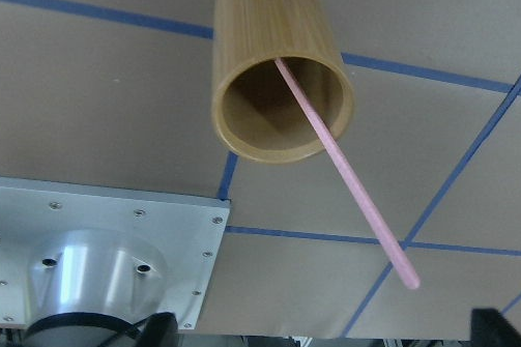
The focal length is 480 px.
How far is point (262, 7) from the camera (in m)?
0.288
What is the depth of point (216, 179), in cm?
48.6
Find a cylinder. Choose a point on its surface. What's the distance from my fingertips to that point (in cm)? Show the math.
Where the fingertips would meet: at (320, 320), depth ≈ 16.0 cm
Cylinder: at (269, 18), depth ≈ 27.7 cm
Forward = object depth - fingertip depth = 27.7 - 16.0 = 11.7 cm
Right of the fingertips ≈ -2.0 cm
Down from the fingertips ≈ -13.2 cm
Distance = √(forward² + right² + down²) = √(11.7² + (-2.0)² + (-13.2)²) = 17.8 cm
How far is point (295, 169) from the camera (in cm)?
48.8
